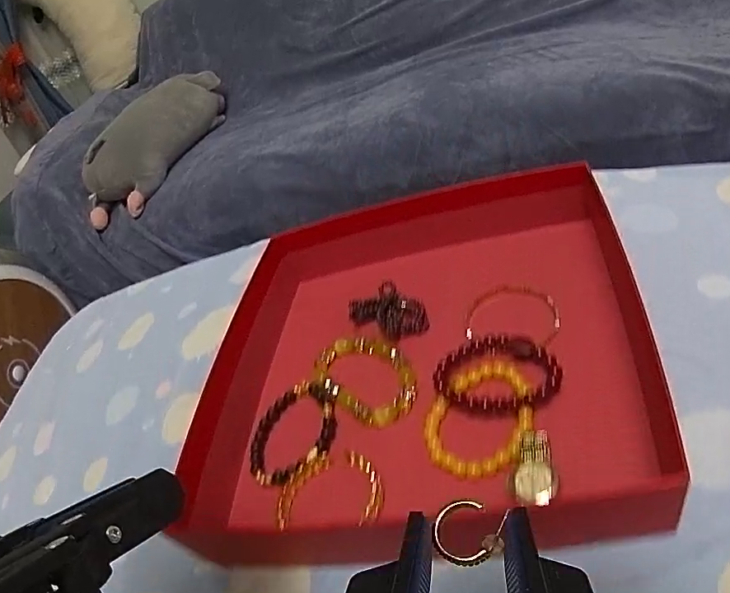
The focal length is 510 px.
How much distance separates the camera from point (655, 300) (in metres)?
0.264

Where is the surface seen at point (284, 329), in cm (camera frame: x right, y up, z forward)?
(-6.1, -2.3, 38.2)

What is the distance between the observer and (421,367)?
0.974 feet

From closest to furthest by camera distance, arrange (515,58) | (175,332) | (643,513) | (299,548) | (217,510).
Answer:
(643,513)
(299,548)
(217,510)
(175,332)
(515,58)

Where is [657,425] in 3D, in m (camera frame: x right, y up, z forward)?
(0.126, -0.053, 0.191)

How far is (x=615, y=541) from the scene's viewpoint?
6.77 inches

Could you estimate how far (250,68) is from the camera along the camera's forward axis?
4.294ft

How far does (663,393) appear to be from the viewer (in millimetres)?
170

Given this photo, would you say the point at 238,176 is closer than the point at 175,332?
No

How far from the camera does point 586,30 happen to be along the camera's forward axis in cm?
84.9

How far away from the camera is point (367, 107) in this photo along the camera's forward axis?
90.2 centimetres

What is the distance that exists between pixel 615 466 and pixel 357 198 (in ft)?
2.441

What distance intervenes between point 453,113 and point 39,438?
737 millimetres

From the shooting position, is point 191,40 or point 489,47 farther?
point 191,40

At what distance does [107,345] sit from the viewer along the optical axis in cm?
52.8

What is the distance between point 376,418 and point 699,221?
0.851ft

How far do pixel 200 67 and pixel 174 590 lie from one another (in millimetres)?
1475

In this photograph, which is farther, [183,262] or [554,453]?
[183,262]

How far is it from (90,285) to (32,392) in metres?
0.673

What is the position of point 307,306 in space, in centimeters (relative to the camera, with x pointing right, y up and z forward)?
(-4.4, -0.7, 39.1)

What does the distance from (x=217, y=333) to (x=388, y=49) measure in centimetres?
91.6

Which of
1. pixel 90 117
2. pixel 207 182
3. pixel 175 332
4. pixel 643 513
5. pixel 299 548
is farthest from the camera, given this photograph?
pixel 90 117

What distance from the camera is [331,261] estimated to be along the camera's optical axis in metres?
0.403
